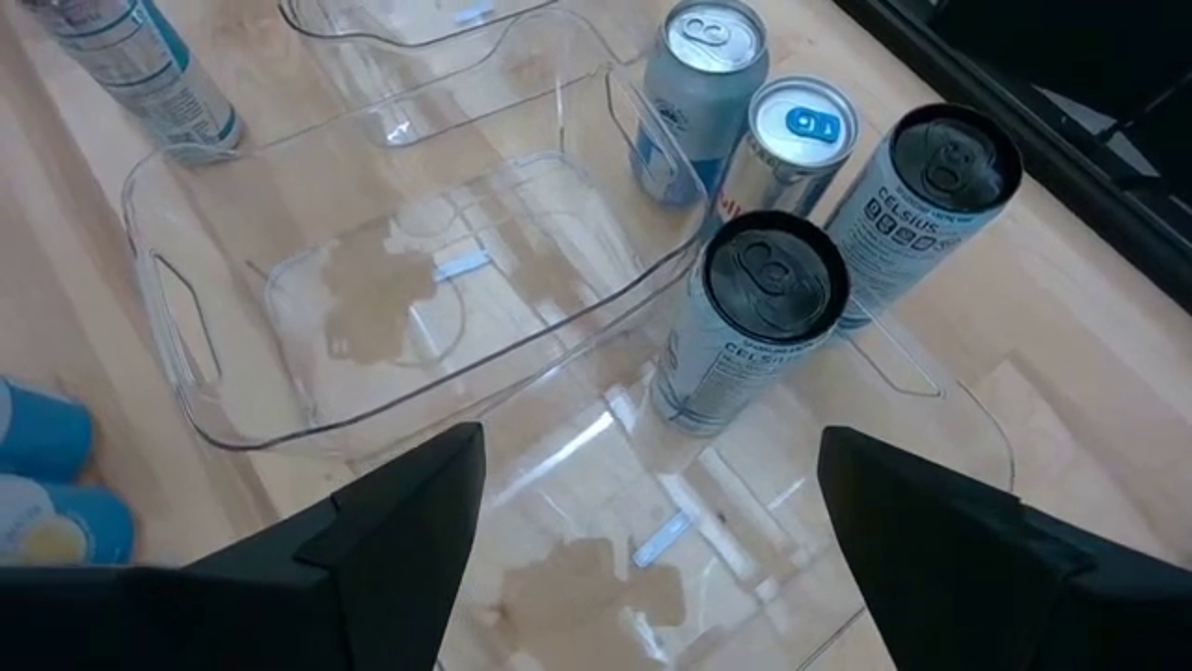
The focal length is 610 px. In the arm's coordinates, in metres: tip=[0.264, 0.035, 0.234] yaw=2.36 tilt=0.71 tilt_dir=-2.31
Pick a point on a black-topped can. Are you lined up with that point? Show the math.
Black-topped can: at (768, 280)
Where the gripper would land if lowered vertically: (630, 521)
Error right in the picture ≈ 0.049 m
Error up in the picture ≈ 0.077 m
Picture right, in the arm's axes = (cos(yaw), sin(yaw)) = (cos(2.36), sin(2.36)) = (-0.710, 0.704)
Picture up, in the arm's axes = (-sin(yaw), cos(yaw)) = (-0.704, -0.710)
Move = error right × picture right + error up × picture up = 0.049 × (-0.710, 0.704) + 0.077 × (-0.704, -0.710) = (-0.089, -0.020) m
New position = tip + move = (0.264, 0.035) + (-0.089, -0.020) = (0.175, 0.015) m
Distance to move = √((-0.089)² + (-0.020)²) = 0.091 m
Lined up (within 0.02 m)? 0.091 ≥ 0.02, so no
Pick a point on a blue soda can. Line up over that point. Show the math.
Blue soda can: at (710, 56)
Where the gripper would land if lowered vertically: (630, 521)
Error right in the picture ≈ 0.041 m
Error up in the picture ≈ 0.218 m
Picture right, in the arm's axes = (cos(yaw), sin(yaw)) = (cos(2.36), sin(2.36)) = (-0.710, 0.704)
Picture up, in the arm's axes = (-sin(yaw), cos(yaw)) = (-0.704, -0.710)
Move = error right × picture right + error up × picture up = 0.041 × (-0.710, 0.704) + 0.218 × (-0.704, -0.710) = (-0.183, -0.126) m
New position = tip + move = (0.264, 0.035) + (-0.183, -0.126) = (0.081, -0.091) m
Distance to move = √((-0.183)² + (-0.126)²) = 0.222 m
Lined up to begin with (within 0.02 m)? 0.222 ≥ 0.02, so no
